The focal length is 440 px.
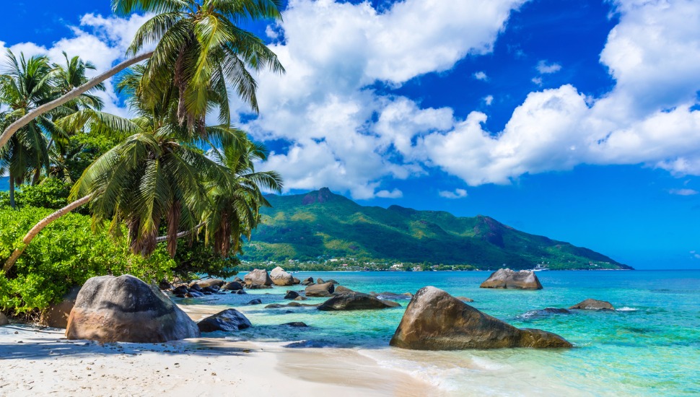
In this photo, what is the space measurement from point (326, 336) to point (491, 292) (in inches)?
1234

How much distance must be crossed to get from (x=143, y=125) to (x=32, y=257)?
351 inches

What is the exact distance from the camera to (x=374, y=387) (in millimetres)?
7422

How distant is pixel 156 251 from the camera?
51.9 ft

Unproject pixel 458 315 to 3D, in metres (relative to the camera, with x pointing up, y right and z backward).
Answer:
(-3.32, 3.07, -12.38)

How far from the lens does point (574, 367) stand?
33.0 ft

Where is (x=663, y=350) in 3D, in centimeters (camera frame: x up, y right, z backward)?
(-451, 930, -1298)

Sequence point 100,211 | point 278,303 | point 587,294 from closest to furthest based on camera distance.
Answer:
point 100,211 → point 278,303 → point 587,294

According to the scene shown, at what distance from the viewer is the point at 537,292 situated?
44250mm

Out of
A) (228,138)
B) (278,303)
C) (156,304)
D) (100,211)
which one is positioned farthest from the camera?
(278,303)

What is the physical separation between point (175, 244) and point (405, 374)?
508 inches

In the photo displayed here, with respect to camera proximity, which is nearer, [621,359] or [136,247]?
[621,359]

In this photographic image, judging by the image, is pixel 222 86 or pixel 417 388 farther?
pixel 222 86

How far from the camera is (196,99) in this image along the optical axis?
12844mm

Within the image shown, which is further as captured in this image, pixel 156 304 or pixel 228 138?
pixel 228 138

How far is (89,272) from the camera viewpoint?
12320 mm

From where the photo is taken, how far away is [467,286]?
5772 centimetres

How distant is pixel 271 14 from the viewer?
49.8 feet

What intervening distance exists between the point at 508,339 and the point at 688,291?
47.1 metres

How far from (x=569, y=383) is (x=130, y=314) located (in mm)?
9538

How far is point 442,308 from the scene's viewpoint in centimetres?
1241

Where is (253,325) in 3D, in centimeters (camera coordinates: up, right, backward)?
(-500, -380, -1727)

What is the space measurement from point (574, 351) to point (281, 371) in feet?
27.8
